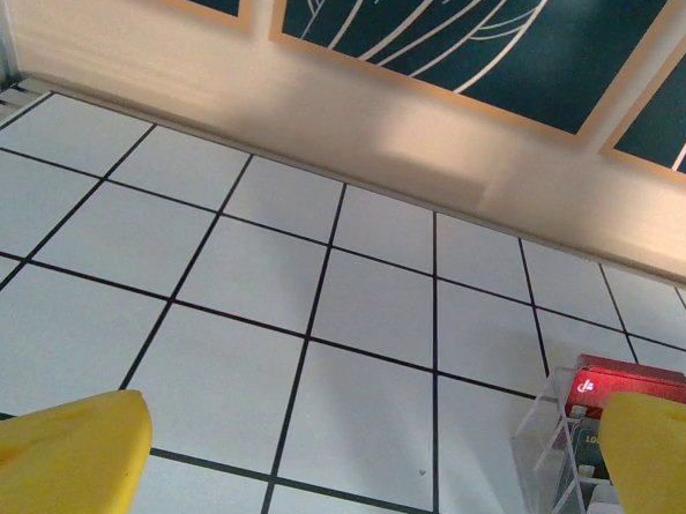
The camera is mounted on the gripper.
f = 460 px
> How far should you strafe to line up with the red credit card seen at x=602, y=378, in centimetres?
Right: 14.6 centimetres.
> I need the approach-axis distance from the fingertips to the red credit card seen at x=602, y=378. Answer in centimetres.
Approx. 15.2 centimetres.
